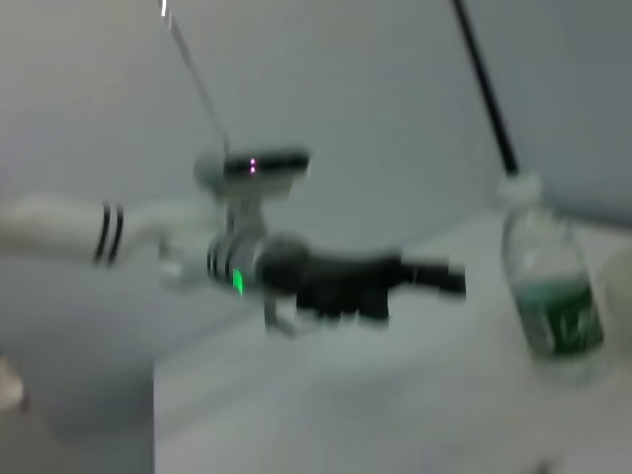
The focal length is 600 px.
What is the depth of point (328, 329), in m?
0.75
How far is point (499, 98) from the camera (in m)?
0.92
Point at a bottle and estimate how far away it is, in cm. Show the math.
Pixel: (547, 276)
Edge pixels: (517, 177), (580, 383)
Span in the image = √((580 − 517)² + (383 − 177)²) = 215 px
Real span ≈ 17.1 cm
Depth = focal length × real span ÷ span in the image = 600 × 17.1 ÷ 215 = 47.7 cm
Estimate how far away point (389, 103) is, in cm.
90.1
